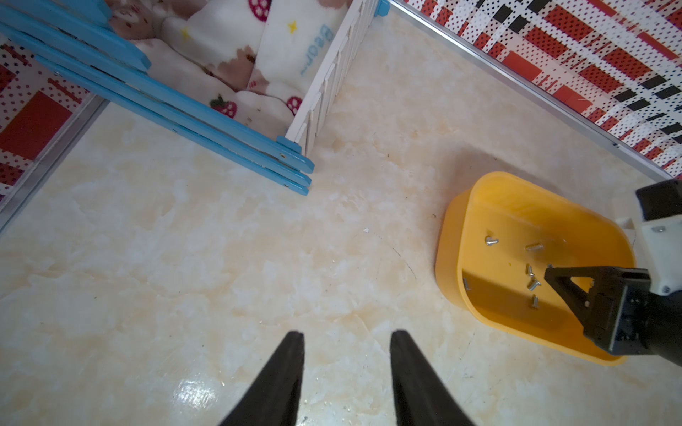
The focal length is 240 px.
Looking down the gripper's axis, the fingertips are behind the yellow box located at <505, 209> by 24.2 cm.
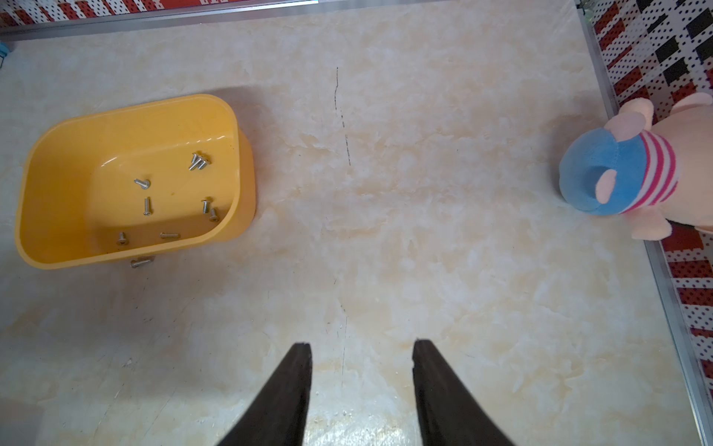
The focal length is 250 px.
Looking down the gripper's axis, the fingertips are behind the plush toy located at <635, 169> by 17.5 cm.
